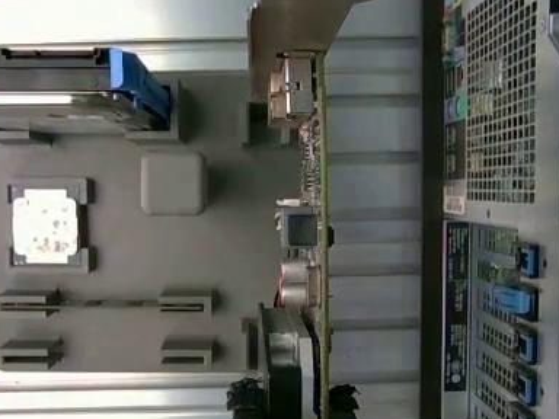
Give me the depth of pixel 481,104.
1) 192 mm
2) 329 mm
3) 112 mm
2
please estimate depth for the grey holder tray located at 219,301
1) 798 mm
2) 566 mm
3) 401 mm
4) 285 mm
3
As seen in the photo, which lies farther from the camera: pixel 542,111 or the gpu located at 299,243?
1) the gpu located at 299,243
2) pixel 542,111
2
Which lies at a shorter distance from the camera: pixel 288,74 or pixel 238,373?
1) pixel 238,373
2) pixel 288,74
2
i need the depth for pixel 86,329
1) 396 mm
2) 266 mm
1
If you measured from the camera, would pixel 472,19 or pixel 409,112 be closer?
1) pixel 409,112
2) pixel 472,19
2
what's the real distance the gpu located at 299,243 to pixel 481,104
1) 462 mm
2) 216 mm
2
